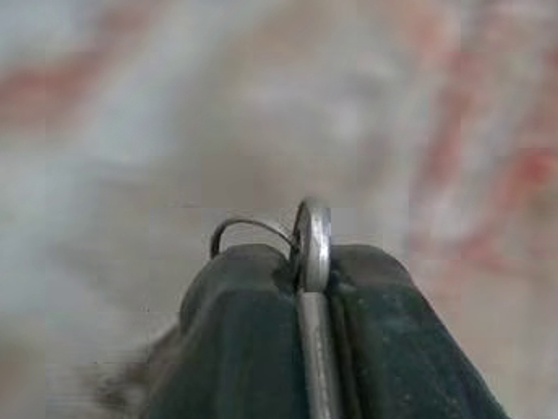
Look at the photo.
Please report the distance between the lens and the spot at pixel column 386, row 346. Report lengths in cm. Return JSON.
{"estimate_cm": 6.6}
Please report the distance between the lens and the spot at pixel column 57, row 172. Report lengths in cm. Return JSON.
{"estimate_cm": 18.7}
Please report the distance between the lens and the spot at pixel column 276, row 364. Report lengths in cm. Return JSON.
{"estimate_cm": 6.3}
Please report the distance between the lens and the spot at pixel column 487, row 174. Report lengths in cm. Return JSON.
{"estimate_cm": 41.6}
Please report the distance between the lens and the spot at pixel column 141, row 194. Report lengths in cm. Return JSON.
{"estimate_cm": 21.2}
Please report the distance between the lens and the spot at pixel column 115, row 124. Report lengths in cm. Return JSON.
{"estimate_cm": 19.7}
